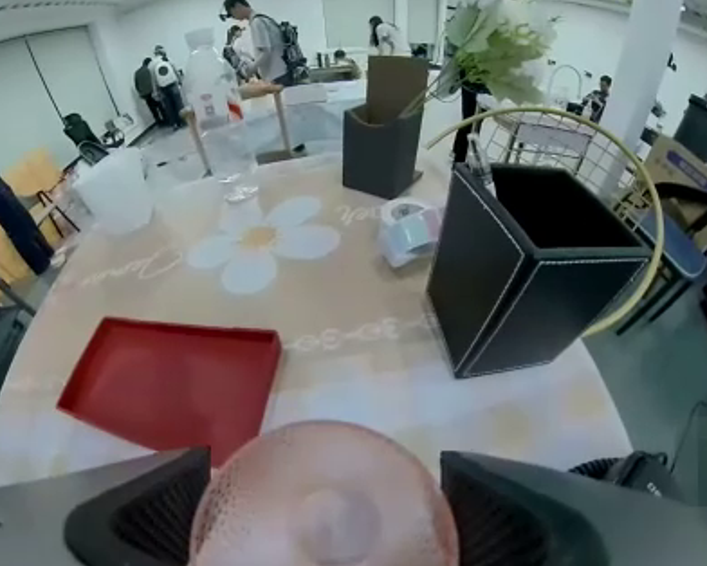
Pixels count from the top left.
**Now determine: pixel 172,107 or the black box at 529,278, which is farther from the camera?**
pixel 172,107

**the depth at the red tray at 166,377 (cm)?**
18.1 cm

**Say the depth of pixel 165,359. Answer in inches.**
7.6 in

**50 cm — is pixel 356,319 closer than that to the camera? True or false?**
true

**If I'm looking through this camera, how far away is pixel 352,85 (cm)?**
185.0 cm

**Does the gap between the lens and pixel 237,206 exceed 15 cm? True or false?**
true

